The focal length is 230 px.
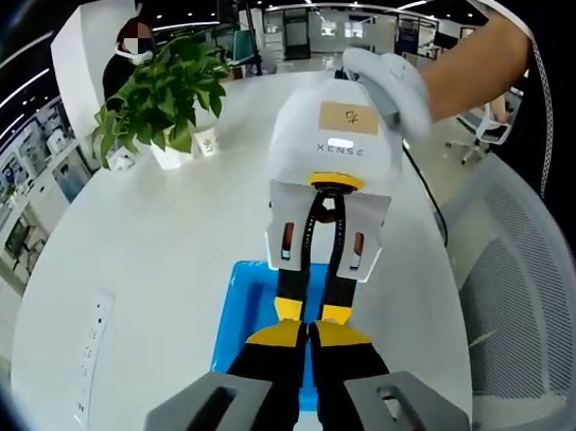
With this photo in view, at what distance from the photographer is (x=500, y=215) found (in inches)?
8.94

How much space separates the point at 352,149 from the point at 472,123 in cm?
216.8

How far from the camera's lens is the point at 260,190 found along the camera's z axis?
451mm

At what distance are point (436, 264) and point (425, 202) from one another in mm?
141

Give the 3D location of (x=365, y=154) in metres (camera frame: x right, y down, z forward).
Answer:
(0.031, -0.025, 0.084)

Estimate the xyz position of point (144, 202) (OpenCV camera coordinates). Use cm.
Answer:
(-36.2, -3.4, 48.1)

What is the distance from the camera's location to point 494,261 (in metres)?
0.224

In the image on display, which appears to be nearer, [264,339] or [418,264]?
[264,339]

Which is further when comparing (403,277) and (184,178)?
(184,178)

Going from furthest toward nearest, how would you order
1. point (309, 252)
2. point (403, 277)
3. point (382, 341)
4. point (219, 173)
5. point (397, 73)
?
1. point (219, 173)
2. point (403, 277)
3. point (382, 341)
4. point (309, 252)
5. point (397, 73)

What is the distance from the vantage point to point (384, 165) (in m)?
0.086

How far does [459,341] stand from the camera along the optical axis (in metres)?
0.195

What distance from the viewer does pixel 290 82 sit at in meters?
1.140

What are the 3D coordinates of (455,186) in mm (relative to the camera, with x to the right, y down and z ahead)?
(1327, -241, 1415)

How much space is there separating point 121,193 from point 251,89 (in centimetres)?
90.0

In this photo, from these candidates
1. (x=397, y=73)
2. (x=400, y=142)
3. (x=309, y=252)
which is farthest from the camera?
(x=309, y=252)

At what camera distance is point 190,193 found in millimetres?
477

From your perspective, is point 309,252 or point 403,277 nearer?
point 309,252

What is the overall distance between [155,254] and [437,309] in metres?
0.473

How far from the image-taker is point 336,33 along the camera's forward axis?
13.314 feet

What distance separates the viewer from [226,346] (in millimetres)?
214

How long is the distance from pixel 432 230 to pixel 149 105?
0.603m

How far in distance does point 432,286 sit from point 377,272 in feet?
0.288
